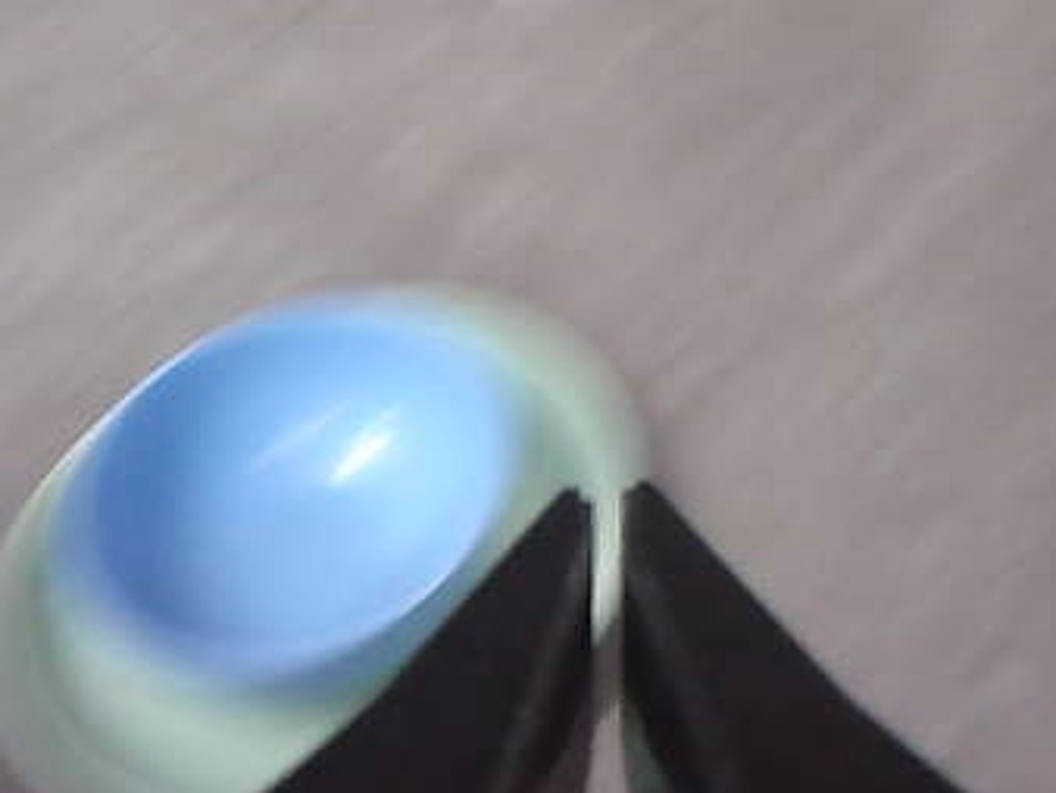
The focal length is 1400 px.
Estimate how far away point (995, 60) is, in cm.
67.3
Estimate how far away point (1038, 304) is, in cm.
55.1
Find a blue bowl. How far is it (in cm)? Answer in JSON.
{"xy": [295, 482], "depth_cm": 48.6}
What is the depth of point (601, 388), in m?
0.530
